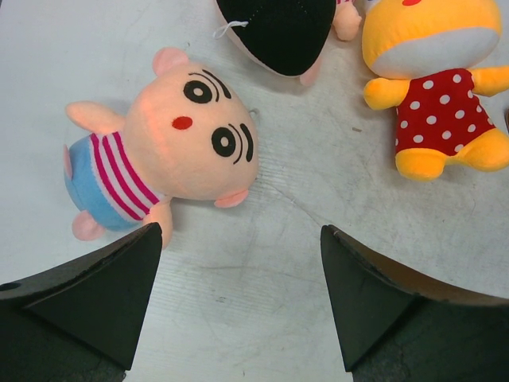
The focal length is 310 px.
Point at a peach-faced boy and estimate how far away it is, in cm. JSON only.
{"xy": [183, 135], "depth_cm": 22.6}
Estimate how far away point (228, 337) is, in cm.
32.4
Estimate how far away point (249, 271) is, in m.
0.33
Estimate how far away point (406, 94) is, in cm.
29.2
